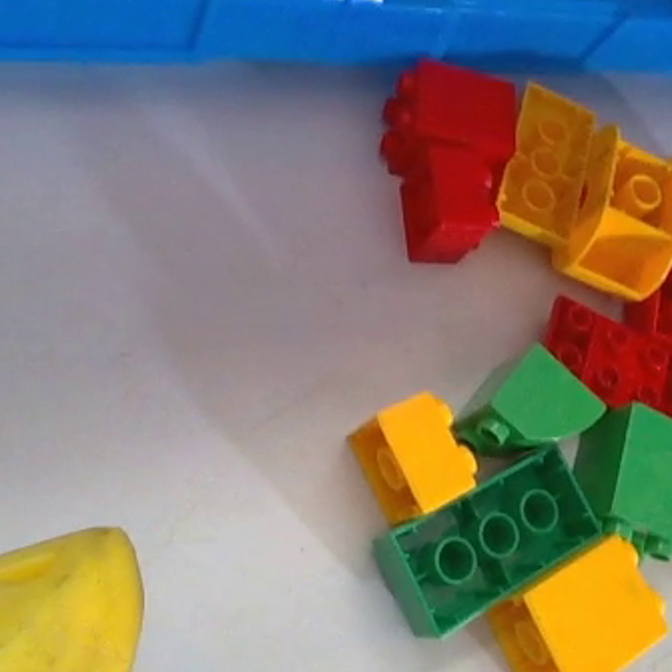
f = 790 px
Tell me: right or left, which way does the orange-yellow block at pixel (590, 616) have to move to be centred across the width of the photo? left
Direction check: does moving the orange-yellow block at pixel (590, 616) to the green brick at pixel (452, 564) mean going left or right in the image? left
Considering the gripper fingers open to 20 millimeters, is the green brick at pixel (452, 564) narrow enough to fit between them? Reply YES or NO. NO.
